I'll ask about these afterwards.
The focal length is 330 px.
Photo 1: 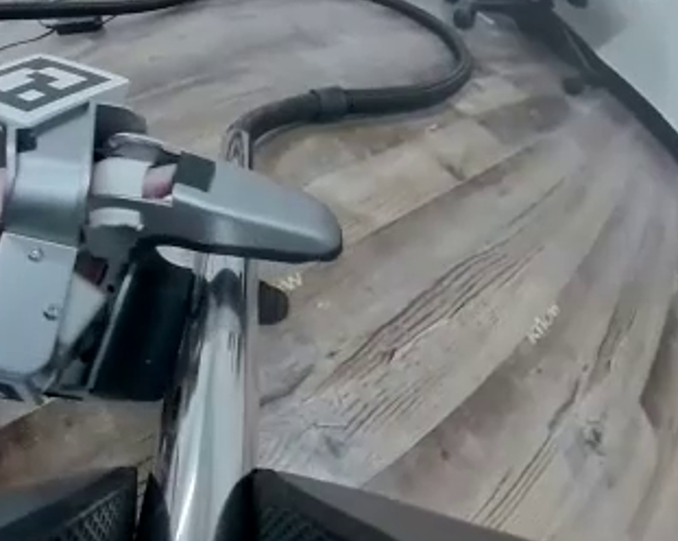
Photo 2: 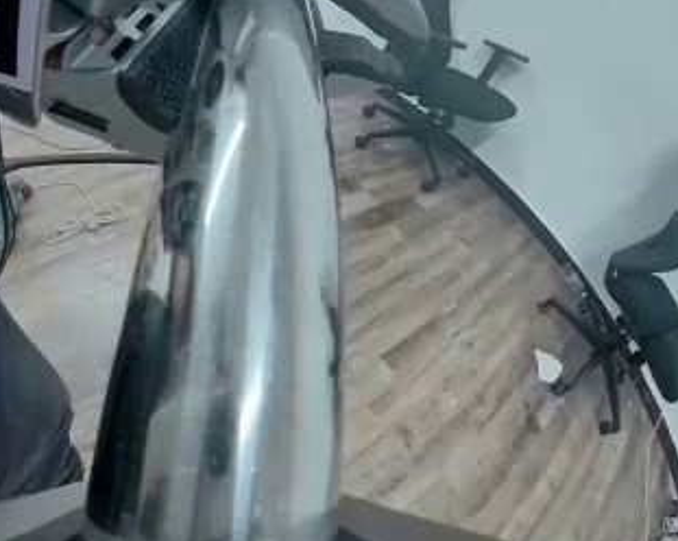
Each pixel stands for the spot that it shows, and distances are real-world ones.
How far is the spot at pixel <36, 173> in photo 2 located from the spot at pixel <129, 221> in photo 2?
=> 51.8 cm
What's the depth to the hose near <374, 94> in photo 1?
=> 52.5 cm
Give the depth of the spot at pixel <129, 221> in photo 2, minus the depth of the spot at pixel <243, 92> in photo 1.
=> 46.4 cm
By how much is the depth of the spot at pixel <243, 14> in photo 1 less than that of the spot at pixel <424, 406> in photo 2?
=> 31.4 cm
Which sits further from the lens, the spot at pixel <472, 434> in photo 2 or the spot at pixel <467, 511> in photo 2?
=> the spot at pixel <472, 434> in photo 2
